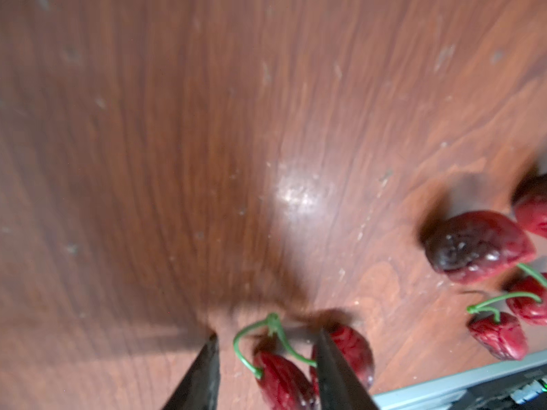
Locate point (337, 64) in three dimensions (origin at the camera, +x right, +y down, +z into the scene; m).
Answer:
(0.015, -0.030, 0.054)

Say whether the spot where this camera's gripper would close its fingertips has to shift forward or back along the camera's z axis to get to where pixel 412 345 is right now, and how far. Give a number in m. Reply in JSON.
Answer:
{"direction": "forward", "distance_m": 0.052}

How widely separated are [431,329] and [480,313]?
3.6cm

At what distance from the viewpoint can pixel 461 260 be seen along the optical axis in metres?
0.080

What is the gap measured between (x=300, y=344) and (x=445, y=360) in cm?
14.6

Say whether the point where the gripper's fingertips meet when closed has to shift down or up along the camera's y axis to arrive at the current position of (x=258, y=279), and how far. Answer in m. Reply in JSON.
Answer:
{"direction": "up", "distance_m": 0.029}

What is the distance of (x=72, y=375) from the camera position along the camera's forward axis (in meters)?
0.080

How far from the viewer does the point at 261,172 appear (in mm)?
62

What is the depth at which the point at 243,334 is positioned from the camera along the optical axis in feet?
0.306

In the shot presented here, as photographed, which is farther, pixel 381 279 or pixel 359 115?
pixel 381 279

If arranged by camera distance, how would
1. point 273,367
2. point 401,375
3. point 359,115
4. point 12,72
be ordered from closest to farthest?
point 12,72
point 359,115
point 273,367
point 401,375

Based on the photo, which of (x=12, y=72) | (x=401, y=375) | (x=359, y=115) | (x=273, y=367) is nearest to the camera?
(x=12, y=72)

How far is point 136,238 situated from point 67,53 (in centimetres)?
4.0

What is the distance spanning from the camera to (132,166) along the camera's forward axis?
0.053 meters

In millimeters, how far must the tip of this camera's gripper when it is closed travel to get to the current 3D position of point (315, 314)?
24

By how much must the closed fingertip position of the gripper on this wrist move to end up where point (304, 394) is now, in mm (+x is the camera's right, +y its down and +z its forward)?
(14, 14, -7)

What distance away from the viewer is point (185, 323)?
3.22 inches

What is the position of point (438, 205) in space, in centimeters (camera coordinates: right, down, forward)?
(6.1, 0.0, 8.7)

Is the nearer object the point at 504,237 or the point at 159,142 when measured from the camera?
the point at 159,142

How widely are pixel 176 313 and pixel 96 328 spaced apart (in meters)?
0.025

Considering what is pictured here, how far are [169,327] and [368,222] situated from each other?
79 mm

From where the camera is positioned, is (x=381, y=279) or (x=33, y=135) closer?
(x=33, y=135)

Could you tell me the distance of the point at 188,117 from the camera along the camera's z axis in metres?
0.051

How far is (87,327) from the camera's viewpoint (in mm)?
71

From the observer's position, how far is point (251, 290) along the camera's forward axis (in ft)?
0.271

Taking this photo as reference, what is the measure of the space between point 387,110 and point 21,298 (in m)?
0.111

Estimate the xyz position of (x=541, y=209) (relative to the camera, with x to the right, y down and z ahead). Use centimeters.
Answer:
(9.9, 0.1, 8.7)
